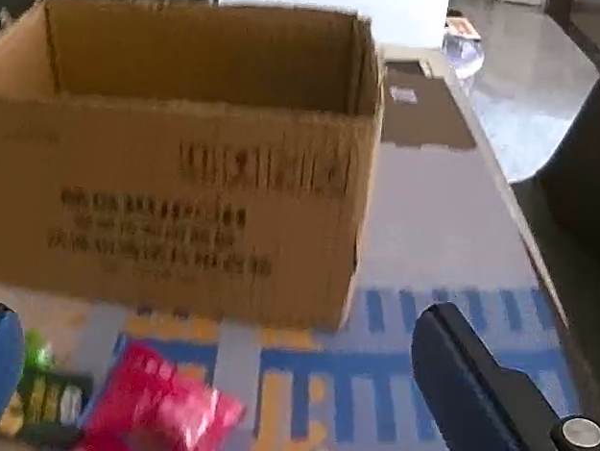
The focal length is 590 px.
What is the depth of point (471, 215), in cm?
43.3
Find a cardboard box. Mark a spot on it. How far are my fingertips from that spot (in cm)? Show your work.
Where the fingertips would meet: at (222, 307), depth: about 12.9 cm
Cardboard box: at (169, 156), depth: about 28.8 cm
Ahead = object depth - fingertip depth = 28.8 - 12.9 = 15.9 cm
Right of the fingertips: about -2.5 cm
Down from the fingertips: about -3.1 cm
Distance = sqrt(ahead^2 + right^2 + down^2) = sqrt(15.9^2 + (-2.5)^2 + (-3.1)^2) = 16.4 cm
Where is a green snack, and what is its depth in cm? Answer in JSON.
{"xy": [46, 408], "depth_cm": 27.7}
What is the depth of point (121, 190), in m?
0.31
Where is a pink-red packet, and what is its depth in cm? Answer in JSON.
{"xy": [148, 399], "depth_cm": 26.7}
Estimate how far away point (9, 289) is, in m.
0.37
